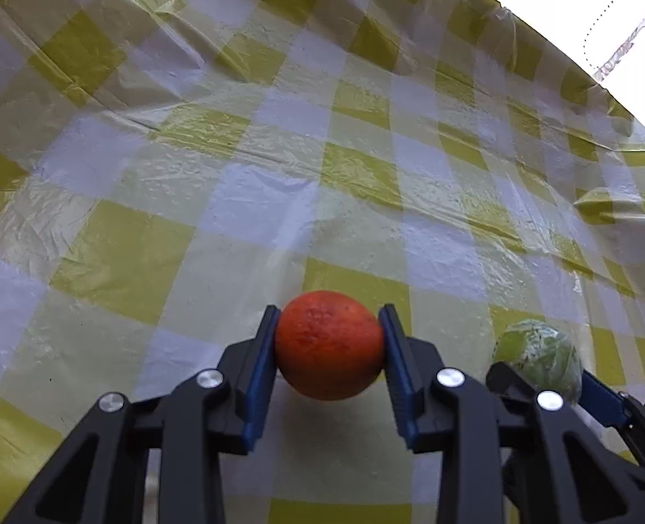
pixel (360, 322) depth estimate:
10 centimetres
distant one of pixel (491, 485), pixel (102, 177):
Pixel (102, 177)
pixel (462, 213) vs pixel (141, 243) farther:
Pixel (462, 213)
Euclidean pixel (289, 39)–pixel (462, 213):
24 centimetres
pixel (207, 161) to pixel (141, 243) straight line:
7 centimetres
